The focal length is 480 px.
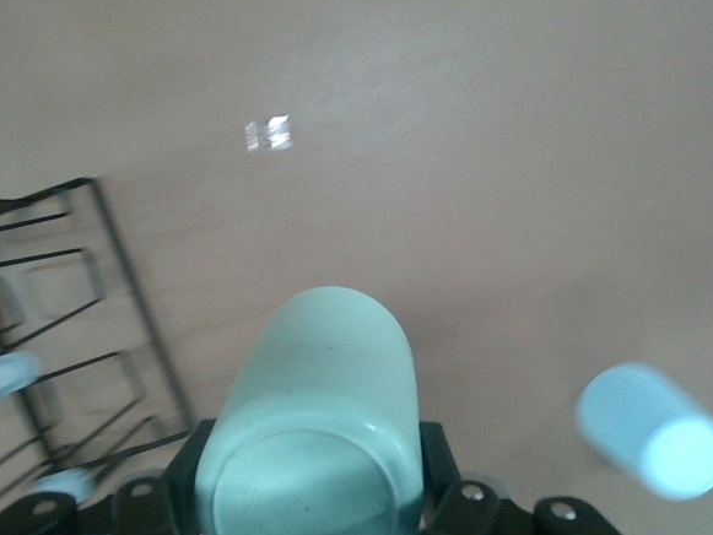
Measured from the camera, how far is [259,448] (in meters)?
0.106

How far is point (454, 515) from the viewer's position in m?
0.103

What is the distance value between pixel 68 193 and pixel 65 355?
5.42 inches

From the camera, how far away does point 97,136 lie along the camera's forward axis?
1.246 feet

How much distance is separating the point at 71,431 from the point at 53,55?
31.4 centimetres

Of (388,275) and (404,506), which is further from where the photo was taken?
(388,275)

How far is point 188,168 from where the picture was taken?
380 mm

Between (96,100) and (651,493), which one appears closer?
(96,100)

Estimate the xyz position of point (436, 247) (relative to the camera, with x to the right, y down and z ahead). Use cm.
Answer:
(6.4, -1.6, 38.1)

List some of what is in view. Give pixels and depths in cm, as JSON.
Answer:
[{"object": "light blue cup", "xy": [652, 432], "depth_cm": 31.4}]

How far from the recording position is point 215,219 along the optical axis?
0.384 metres

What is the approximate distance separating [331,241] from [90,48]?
0.800 feet

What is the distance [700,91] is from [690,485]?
0.285 meters

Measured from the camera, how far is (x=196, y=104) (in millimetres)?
374

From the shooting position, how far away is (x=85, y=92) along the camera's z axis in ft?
1.233

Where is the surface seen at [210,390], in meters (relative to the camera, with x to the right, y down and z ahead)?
(-0.124, 0.105, 0.401)

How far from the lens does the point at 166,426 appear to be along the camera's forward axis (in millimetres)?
408

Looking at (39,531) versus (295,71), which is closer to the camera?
(39,531)
